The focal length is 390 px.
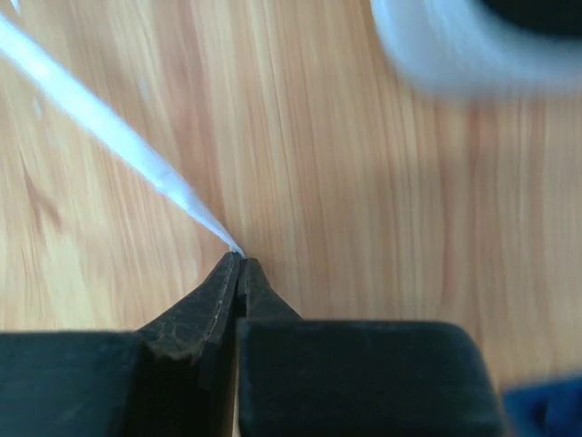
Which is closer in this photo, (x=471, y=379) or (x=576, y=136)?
(x=471, y=379)

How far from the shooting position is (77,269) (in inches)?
5.86

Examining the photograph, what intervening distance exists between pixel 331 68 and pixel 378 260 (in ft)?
0.239

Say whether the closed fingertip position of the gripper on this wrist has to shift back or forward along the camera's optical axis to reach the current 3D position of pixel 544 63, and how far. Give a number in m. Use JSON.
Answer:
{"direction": "back", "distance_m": 0.030}

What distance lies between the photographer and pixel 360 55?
0.443 ft

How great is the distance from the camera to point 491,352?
0.165 m

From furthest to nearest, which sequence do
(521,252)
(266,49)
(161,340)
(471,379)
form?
(521,252) > (266,49) > (161,340) > (471,379)

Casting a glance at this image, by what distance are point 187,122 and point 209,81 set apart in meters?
0.016

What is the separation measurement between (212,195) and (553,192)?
12.5 cm

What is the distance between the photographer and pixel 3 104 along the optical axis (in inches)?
5.21

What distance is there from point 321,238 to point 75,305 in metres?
0.103

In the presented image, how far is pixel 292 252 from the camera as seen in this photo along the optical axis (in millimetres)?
151

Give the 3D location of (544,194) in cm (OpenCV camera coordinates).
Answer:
(9.2, -0.9, 15.0)

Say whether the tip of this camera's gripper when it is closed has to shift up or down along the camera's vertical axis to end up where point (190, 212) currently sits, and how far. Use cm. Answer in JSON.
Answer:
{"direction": "up", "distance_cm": 1.9}

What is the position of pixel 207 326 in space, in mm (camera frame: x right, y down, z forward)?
(-18, 23, 81)

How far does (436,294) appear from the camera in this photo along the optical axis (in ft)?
0.518

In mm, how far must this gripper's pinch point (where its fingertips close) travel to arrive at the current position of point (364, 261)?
47

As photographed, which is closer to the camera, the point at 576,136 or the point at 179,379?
the point at 179,379

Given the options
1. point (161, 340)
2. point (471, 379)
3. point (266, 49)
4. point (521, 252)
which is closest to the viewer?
point (471, 379)

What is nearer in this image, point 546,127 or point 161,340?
point 161,340

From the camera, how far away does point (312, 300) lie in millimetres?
157

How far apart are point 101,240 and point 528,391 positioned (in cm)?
18.1

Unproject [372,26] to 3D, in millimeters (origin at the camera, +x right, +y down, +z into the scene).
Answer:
(27, -64, 133)

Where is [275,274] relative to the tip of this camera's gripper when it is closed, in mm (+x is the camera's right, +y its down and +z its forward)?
(13, 5, 5)

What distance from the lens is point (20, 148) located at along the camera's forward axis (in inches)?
5.37

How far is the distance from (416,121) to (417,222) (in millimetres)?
37

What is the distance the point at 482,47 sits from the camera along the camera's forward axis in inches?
4.93
